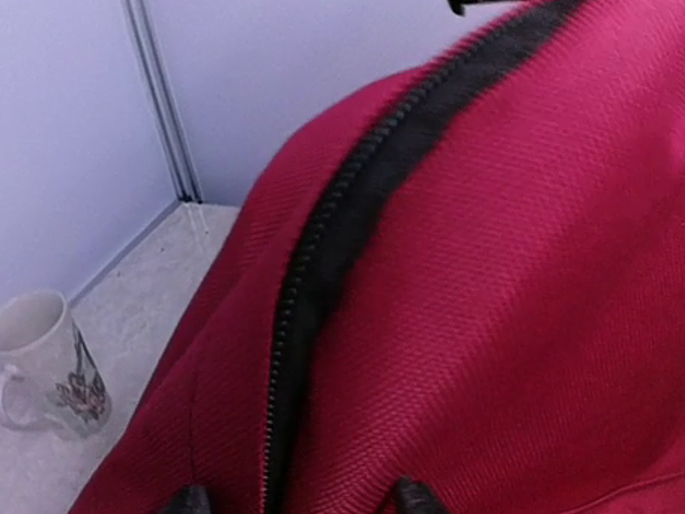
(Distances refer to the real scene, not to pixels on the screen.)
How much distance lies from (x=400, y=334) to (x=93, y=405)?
19.38 inches

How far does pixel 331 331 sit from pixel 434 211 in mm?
24

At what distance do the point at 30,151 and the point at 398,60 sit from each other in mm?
510

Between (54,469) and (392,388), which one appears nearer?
(392,388)

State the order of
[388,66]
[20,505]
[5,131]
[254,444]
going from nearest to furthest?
[254,444], [20,505], [5,131], [388,66]

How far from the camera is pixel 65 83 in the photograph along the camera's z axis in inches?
25.58

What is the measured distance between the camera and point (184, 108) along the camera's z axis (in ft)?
2.797

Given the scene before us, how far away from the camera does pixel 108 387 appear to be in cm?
54.0

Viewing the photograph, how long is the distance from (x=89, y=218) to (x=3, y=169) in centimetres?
17.1

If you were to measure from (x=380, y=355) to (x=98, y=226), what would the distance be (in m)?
0.768

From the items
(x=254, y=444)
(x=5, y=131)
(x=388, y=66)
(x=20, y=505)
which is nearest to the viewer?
(x=254, y=444)

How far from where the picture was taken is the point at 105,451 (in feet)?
1.537

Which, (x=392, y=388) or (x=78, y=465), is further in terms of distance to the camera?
(x=78, y=465)

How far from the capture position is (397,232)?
79 mm

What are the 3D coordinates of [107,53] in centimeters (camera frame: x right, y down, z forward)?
(-35.5, -31.2, 71.4)

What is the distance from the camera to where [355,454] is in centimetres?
7.8

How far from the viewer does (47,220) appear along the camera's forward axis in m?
0.652

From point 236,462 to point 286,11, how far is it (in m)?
0.717

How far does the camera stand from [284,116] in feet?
2.611

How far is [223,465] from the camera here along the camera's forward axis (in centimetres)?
7.9

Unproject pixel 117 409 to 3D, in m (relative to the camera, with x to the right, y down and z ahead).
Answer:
(-0.235, 0.164, 0.512)

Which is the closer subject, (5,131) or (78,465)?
(78,465)

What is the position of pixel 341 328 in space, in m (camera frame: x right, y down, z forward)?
(0.000, 0.011, 0.080)
